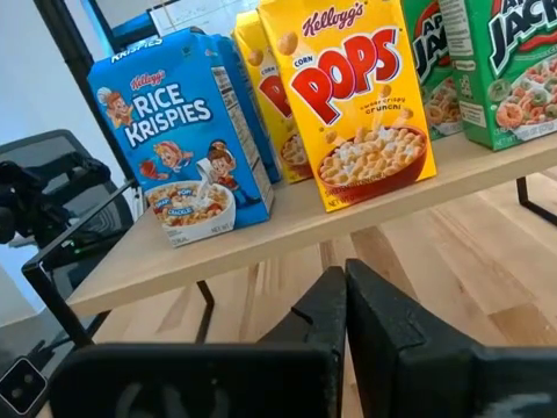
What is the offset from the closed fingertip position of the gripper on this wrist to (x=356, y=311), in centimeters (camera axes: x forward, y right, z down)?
(-2.4, -0.2, 0.5)

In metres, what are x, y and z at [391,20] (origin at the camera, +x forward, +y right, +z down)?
(0.192, 0.059, -0.099)

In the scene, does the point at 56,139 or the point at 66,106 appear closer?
the point at 56,139

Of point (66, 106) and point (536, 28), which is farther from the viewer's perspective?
point (66, 106)

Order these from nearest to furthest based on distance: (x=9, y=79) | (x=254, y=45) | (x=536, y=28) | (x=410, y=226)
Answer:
(x=536, y=28) → (x=254, y=45) → (x=410, y=226) → (x=9, y=79)

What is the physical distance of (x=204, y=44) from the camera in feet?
0.726

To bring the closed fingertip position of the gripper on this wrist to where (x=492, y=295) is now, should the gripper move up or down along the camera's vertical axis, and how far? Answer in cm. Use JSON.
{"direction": "down", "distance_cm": 5.8}

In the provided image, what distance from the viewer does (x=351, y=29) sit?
19.5cm

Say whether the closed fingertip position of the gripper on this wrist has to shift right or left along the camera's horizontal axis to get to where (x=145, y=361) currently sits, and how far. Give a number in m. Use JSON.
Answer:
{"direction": "left", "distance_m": 0.032}

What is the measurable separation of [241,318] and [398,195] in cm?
27.1

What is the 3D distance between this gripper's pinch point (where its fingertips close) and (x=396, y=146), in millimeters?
131

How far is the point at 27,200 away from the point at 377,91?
0.806 meters

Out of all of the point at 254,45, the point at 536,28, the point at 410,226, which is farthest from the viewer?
the point at 410,226

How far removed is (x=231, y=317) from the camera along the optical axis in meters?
0.438

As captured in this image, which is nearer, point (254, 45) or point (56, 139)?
point (254, 45)

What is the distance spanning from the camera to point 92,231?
3.075 feet

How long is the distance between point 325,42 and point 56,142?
2006mm

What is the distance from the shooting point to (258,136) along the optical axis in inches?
11.93

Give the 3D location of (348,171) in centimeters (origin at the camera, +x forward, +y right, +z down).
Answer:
(22.1, 4.2, -2.2)

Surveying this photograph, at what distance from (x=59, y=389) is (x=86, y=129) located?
3257 millimetres

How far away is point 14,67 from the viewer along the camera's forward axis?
2621mm

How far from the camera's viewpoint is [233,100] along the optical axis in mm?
250

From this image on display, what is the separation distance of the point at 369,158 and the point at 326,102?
41 mm

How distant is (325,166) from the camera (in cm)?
22.0

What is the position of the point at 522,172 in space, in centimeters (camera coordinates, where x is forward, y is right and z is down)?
(20.9, 14.4, -2.2)

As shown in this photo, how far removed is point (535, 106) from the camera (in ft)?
0.697

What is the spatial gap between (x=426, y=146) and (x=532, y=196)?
0.310 metres
